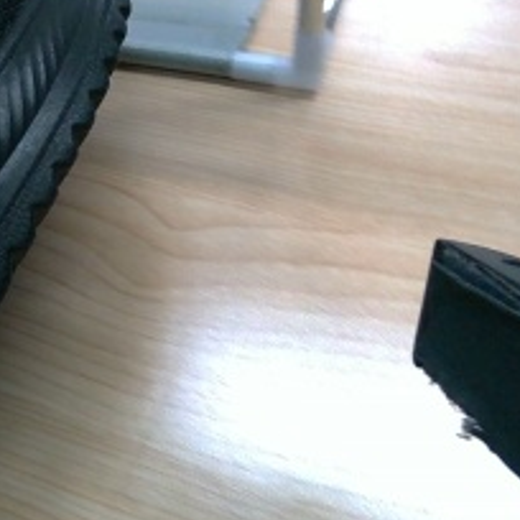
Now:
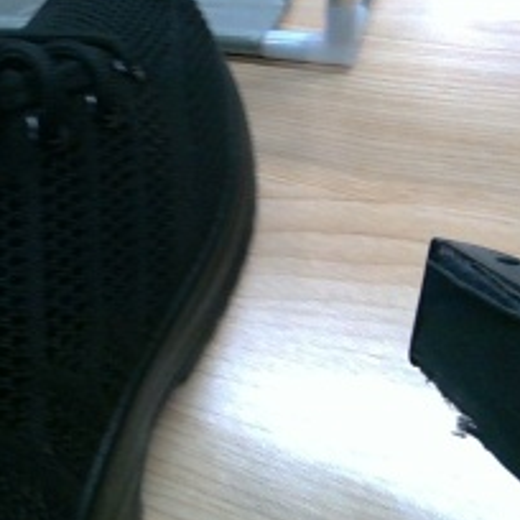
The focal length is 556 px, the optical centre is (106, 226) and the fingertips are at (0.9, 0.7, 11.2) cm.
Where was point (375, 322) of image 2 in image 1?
[345, 355]
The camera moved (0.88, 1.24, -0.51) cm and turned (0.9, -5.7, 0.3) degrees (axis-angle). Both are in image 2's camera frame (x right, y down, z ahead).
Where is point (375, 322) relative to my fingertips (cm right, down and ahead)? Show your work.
Same point in image 1: (345, 355)
Lens distortion: small
Without the rotation = (345, 355) rotated by (-0.9, 5.7, -0.3) degrees = (416, 370)
Parallax in y = 370 - 322 = 48 px
Pixels from centre = 370 - 226 = 144 px
Depth = (focal length * move down - pixels from centre * move ahead) / parallax = (556 * 1.24 - 144 * (-0.51)) / 48 = (689.44 - (-73.44)) / 48 = 762.88 / 48 = 15.9 cm
Right of the camera = (x - centre x) * depth / focal length = (375 - 106) * 15.9 / 556 = 7.7 cm
Down from the camera = (y - centre y) * depth / focal length = (322 - 226) * 15.9 / 556 = 2.7 cm
Offset = (right, down, depth) - fingertips = (7.7, 2.7, 15.9) - (0.9, 0.7, 11.2) = (6.8, 2.0, 4.7) cm
If I closed now, would that point be between the fingertips? no
